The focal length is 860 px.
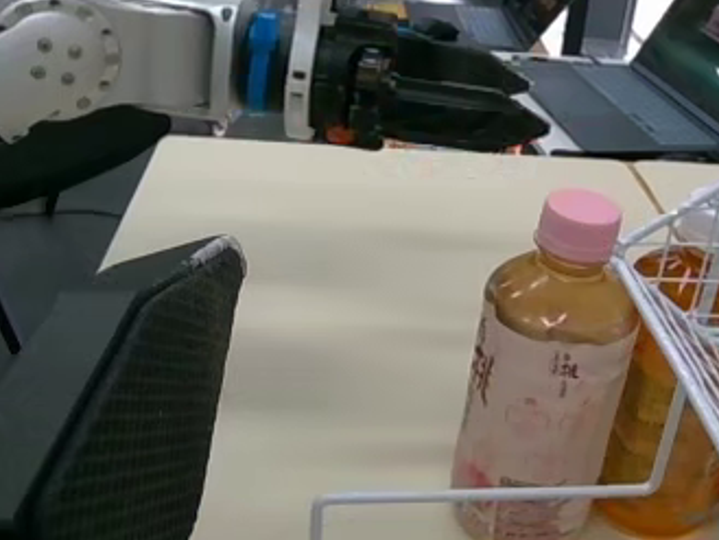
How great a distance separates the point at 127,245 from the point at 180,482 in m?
0.50

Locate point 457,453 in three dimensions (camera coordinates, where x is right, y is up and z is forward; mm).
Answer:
(44, -80, 382)

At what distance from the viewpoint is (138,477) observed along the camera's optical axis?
7.5cm

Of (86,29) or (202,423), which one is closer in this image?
(202,423)

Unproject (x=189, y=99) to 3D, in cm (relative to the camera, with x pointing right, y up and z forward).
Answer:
(-7.9, 8.0, 40.6)

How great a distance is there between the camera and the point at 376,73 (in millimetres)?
380

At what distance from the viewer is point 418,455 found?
41.9cm

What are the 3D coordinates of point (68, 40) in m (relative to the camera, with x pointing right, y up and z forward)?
(-0.124, 0.099, 0.376)

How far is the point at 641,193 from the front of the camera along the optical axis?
67.2 cm

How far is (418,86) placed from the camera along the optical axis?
37.9 centimetres

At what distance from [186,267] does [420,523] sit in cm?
32.1

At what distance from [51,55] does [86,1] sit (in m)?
0.03

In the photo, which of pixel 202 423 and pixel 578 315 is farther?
pixel 578 315

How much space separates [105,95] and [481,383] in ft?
0.69

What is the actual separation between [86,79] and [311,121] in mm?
99

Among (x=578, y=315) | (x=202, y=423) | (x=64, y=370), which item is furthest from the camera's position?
(x=578, y=315)

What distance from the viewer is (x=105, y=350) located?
7.1 centimetres

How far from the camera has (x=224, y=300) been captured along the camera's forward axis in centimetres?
9.9

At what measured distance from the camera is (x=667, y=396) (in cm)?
34.1

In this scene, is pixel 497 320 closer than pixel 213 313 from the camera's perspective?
No

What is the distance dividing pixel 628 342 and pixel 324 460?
161mm

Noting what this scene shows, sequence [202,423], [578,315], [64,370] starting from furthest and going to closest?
[578,315]
[202,423]
[64,370]

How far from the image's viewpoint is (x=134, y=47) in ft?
1.28
